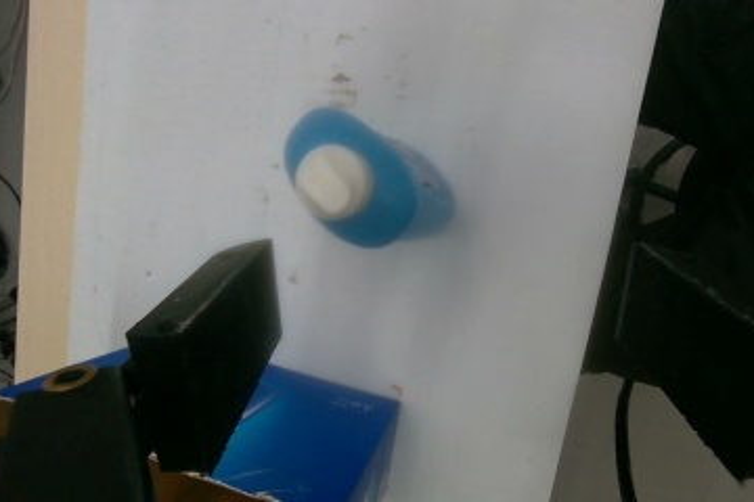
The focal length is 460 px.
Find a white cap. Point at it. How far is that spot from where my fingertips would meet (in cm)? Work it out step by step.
Where the fingertips would meet: at (443, 281), depth ~ 11.4 cm
White cap: at (334, 180), depth ~ 19.2 cm
Ahead = object depth - fingertip depth = 19.2 - 11.4 = 7.8 cm
Right of the fingertips ~ -3.9 cm
Down from the fingertips ~ -3.7 cm
Straight-line distance = sqrt(ahead**2 + right**2 + down**2) = sqrt(7.8**2 + (-3.9)**2 + (-3.7)**2) = 9.5 cm
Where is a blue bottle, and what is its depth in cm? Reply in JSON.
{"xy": [371, 187], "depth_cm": 20.4}
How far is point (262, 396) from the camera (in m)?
0.375
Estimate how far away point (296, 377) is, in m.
0.413
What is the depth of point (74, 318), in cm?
47.5
